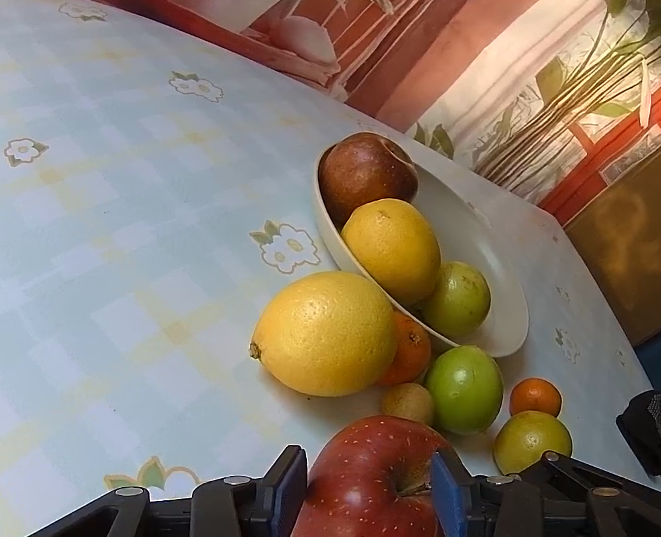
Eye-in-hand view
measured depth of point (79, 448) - 0.137 meters
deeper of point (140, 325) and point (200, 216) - point (200, 216)
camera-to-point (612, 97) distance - 0.616 meters
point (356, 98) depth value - 0.592 meters
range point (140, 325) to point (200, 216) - 0.078 meters
